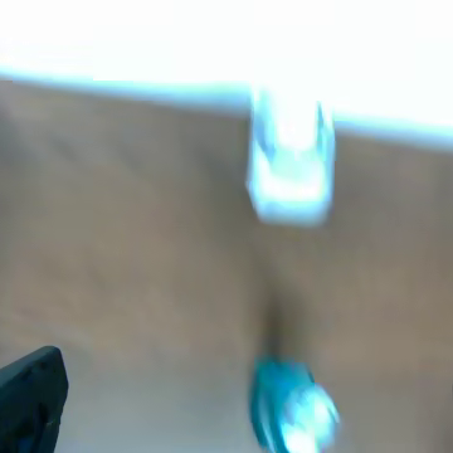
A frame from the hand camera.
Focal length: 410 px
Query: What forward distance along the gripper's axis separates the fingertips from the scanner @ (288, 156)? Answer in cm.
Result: Looks like 40.2 cm.
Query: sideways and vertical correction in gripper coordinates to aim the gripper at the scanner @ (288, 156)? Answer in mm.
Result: You'd move 37 mm to the right and 67 mm down.
